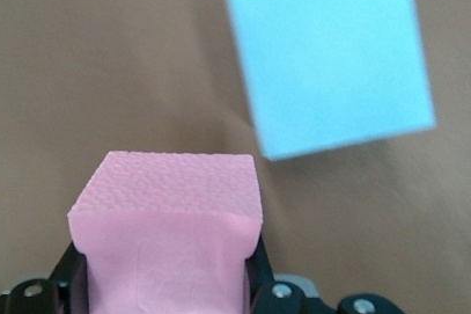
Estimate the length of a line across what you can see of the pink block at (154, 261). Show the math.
True size ≈ 4.7 cm
Edge pixels: (88, 261), (243, 261)
Size in pixels = 243 - 88 = 155 px
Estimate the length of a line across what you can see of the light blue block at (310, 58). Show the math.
True size ≈ 5.9 cm
Edge pixels: (244, 73), (420, 36)
Size in pixels = sqrt((420 - 244)^2 + (73 - 36)^2) = 180 px
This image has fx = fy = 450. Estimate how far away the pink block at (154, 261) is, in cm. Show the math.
Distance = focal length * true size / size in pixels = 450 * 4.7 / 155 = 13.6 cm
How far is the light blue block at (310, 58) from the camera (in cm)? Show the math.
Distance = focal length * true size / size in pixels = 450 * 5.9 / 180 = 14.8 cm
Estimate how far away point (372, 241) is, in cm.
21.5
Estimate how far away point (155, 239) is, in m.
0.135
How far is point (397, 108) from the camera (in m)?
0.149
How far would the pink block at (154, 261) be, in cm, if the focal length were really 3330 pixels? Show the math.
Distance = focal length * true size / size in pixels = 3330 * 4.7 / 155 = 101.0 cm
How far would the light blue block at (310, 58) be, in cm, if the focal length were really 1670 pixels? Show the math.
Distance = focal length * true size / size in pixels = 1670 * 5.9 / 180 = 54.7 cm
